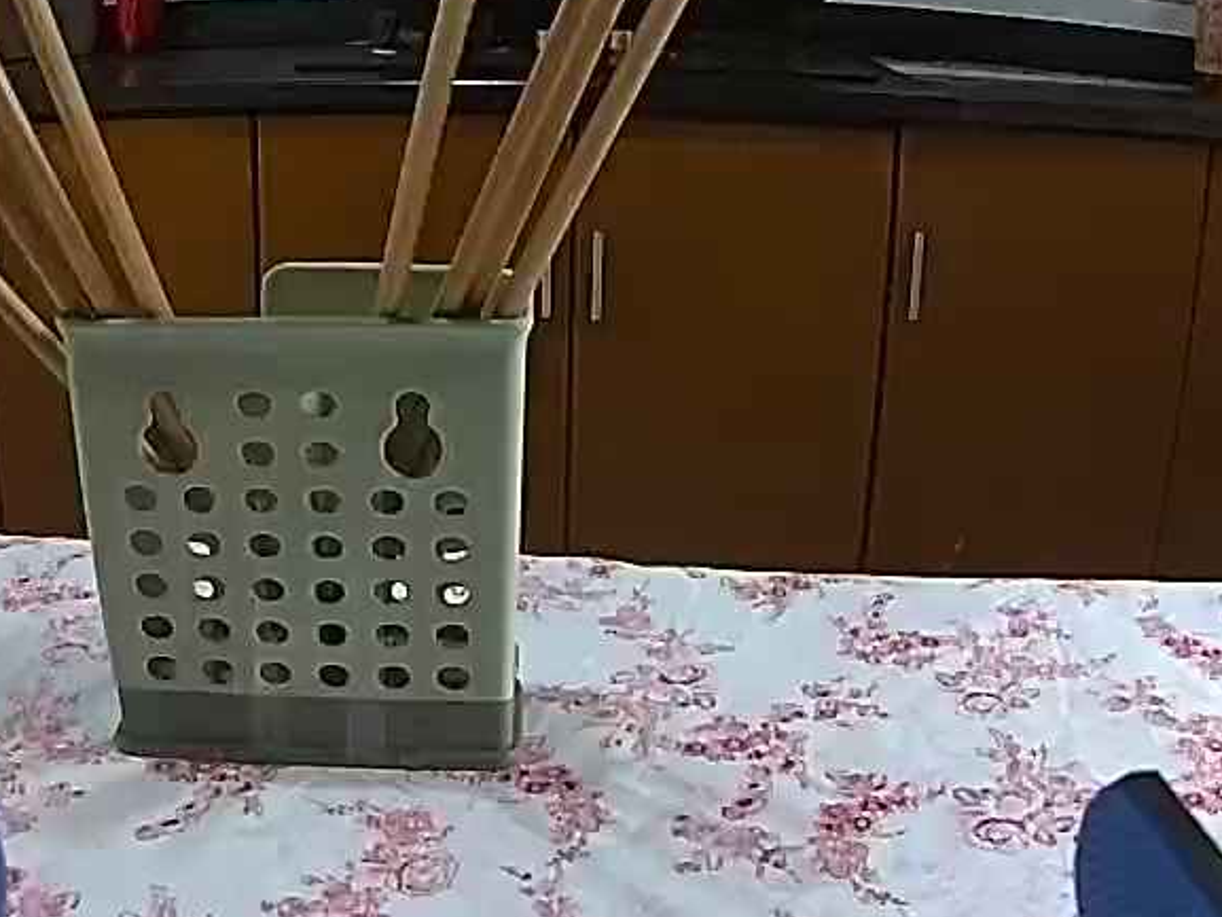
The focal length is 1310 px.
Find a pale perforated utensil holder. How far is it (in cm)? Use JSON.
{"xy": [295, 481], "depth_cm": 36.1}
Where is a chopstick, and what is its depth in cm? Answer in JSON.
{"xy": [401, 242], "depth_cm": 33.1}
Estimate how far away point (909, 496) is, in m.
1.603
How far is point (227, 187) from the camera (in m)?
1.506
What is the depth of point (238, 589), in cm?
37.5
